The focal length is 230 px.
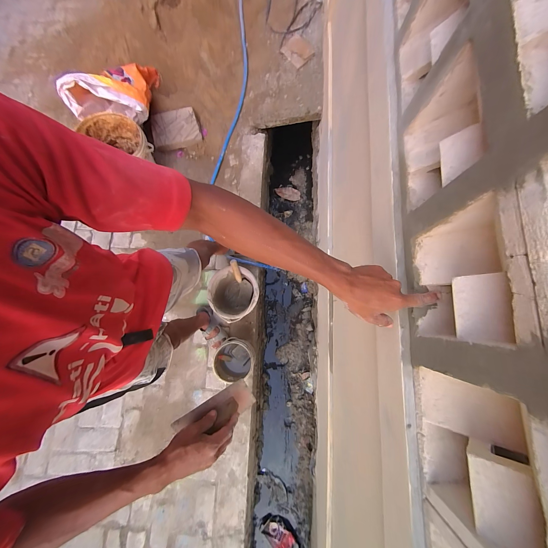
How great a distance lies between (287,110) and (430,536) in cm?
160.3

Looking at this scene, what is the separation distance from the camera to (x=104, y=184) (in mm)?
228

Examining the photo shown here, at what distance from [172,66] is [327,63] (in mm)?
885

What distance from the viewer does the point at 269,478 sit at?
135.6 cm

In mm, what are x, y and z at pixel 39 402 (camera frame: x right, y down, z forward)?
(-231, 126, 231)

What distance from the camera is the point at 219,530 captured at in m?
1.031

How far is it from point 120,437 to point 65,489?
983mm

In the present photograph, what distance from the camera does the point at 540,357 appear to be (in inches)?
7.52

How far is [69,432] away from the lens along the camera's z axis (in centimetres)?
110.9

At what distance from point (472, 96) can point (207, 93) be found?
1495mm

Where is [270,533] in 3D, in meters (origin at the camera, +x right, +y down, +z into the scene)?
(-0.020, 1.394, 1.261)

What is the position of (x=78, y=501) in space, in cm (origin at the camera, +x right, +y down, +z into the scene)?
(-27.9, 32.5, 33.5)

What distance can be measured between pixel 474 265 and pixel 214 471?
134.8cm

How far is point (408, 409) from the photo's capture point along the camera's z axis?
367mm

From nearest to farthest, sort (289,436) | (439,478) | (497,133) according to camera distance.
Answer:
1. (497,133)
2. (439,478)
3. (289,436)

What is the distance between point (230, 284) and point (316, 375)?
2.062 feet

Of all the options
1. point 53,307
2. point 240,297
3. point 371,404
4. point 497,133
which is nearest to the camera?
point 53,307

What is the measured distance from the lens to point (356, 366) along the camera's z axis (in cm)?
82.5

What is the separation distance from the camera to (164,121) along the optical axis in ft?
4.434

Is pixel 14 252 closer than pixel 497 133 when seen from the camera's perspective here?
Yes

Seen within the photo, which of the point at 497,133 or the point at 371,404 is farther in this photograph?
the point at 371,404

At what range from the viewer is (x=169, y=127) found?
135.8 centimetres

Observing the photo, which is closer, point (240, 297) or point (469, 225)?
point (469, 225)
